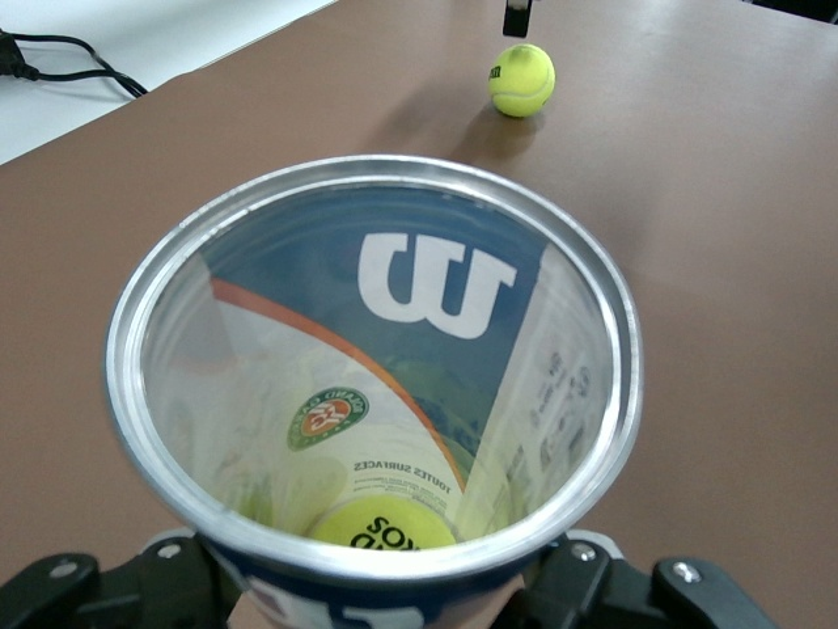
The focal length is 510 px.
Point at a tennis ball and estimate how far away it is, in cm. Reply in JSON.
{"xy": [521, 77], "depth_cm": 48.2}
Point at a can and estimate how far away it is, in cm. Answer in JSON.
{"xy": [362, 328], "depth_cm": 16.8}
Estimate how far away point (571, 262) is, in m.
0.131
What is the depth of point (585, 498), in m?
0.090
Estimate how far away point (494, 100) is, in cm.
50.9
